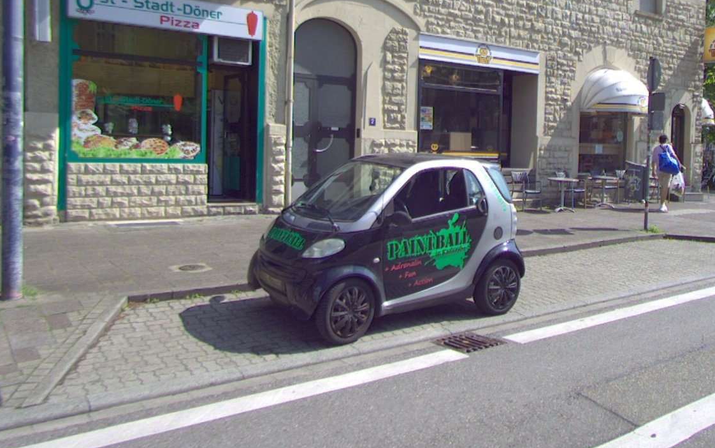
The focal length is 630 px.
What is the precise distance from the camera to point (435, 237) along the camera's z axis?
228 inches

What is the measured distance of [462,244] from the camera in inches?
237

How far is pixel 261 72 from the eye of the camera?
441 inches

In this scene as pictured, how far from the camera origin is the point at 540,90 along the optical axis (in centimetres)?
1481

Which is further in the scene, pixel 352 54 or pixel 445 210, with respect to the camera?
pixel 352 54

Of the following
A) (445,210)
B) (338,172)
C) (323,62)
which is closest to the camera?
(445,210)

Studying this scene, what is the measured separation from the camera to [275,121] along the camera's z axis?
11.5m

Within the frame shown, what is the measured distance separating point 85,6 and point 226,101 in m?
3.31

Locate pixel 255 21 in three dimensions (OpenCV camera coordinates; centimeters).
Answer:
(-176, -336, 1090)

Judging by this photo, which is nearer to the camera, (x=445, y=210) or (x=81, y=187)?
(x=445, y=210)

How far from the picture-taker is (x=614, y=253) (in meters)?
9.52

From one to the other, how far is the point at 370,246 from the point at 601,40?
42.5ft

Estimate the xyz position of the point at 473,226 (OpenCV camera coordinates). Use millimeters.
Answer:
(1109, 19, 5967)

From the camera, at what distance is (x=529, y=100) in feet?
49.5

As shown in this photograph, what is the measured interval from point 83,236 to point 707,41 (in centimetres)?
1775

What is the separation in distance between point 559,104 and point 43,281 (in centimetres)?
1230

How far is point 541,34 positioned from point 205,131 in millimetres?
8457

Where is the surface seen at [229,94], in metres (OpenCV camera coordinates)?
(-2.50, -2.45, 12.57)

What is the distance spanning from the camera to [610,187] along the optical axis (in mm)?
16340

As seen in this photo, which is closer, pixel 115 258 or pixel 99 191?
pixel 115 258

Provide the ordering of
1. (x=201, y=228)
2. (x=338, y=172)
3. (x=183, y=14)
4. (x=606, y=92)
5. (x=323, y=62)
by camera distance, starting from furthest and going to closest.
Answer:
(x=606, y=92) → (x=323, y=62) → (x=183, y=14) → (x=201, y=228) → (x=338, y=172)

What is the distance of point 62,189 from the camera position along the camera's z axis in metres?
9.89

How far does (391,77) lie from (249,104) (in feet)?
9.55
